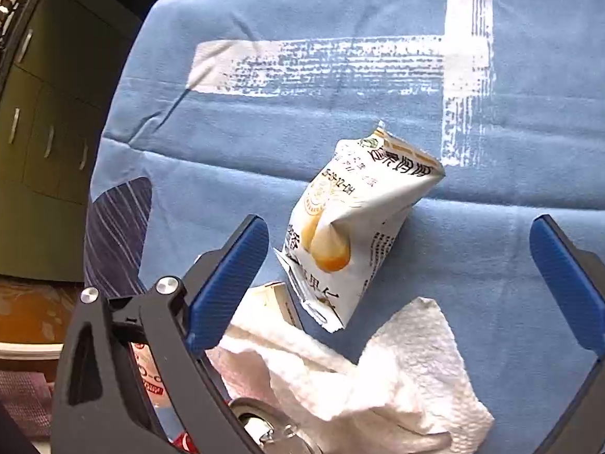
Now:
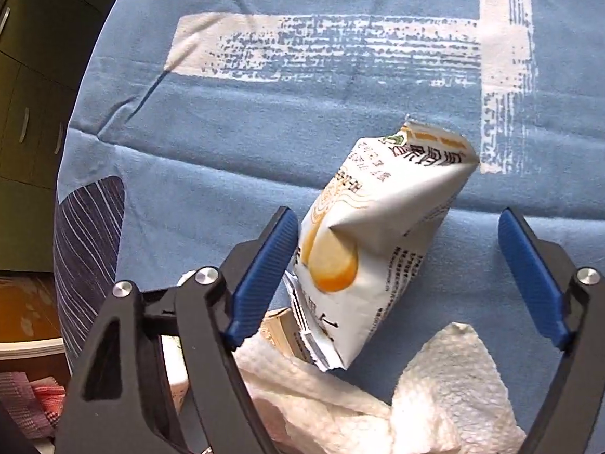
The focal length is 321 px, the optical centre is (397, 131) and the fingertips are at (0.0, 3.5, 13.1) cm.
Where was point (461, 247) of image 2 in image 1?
[424, 228]
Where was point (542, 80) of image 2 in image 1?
[500, 84]
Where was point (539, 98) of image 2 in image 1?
[496, 100]
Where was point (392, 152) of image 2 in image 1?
[371, 156]
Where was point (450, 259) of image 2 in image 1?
[416, 239]
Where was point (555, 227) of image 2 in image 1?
[510, 213]
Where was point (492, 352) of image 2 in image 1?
[452, 326]
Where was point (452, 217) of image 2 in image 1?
[417, 204]
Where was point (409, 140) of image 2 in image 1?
[385, 147]
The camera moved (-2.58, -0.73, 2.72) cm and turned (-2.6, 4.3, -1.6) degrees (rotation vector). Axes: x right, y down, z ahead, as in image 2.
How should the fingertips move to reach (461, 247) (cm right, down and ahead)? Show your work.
In image 1: (424, 228)
Lens distortion: small
Without the rotation = (424, 228) rotated by (2.6, -4.3, 1.6) degrees = (397, 212)
Parallax in x = 397 - 461 = -64 px
Pixels from centre = 397 - 397 = 0 px
Depth = (focal length * move right - pixels from centre * move ahead) / parallax = (321 * (-2.58) - 0 * 2.72) / (-64) = (-828.18 - 0) / (-64) = -828.18 / (-64) = 12.9 cm
Right of the camera ≈ 2.7 cm
Down from the camera ≈ 5.0 cm
From the fingertips = (right, down, depth) - fingertips = (2.7, 5.0, 12.9) - (0.0, 3.5, 13.1) = (2.7, 1.5, -0.2) cm
Would the fingertips close on that exact spot? maybe
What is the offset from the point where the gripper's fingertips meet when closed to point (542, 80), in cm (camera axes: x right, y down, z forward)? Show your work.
In image 1: (500, 84)
Lens distortion: too large to triangulate
Estimated depth ≈ 14.0 cm
Right of the camera ≈ 6.9 cm
Down from the camera ≈ -2.4 cm
From the fingertips = (right, down, depth) - fingertips = (6.9, -2.4, 14.0) - (0.0, 3.5, 13.1) = (6.9, -5.9, 0.9) cm
Would the fingertips close on that exact spot? no
